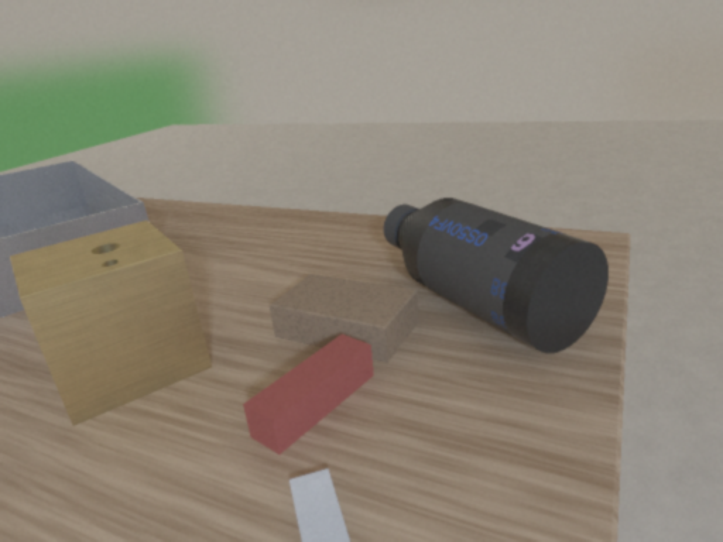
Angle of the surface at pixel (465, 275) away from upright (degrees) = 12
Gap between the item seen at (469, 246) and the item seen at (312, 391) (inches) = 2.3
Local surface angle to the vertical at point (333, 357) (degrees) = 90
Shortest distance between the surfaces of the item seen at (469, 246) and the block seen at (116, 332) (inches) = 4.8
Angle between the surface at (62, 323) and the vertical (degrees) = 0
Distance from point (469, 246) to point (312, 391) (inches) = 4.3
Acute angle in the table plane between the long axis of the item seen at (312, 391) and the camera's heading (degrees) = 42
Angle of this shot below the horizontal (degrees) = 25
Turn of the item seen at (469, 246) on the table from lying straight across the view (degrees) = 59
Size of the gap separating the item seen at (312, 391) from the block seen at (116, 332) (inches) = 2.3
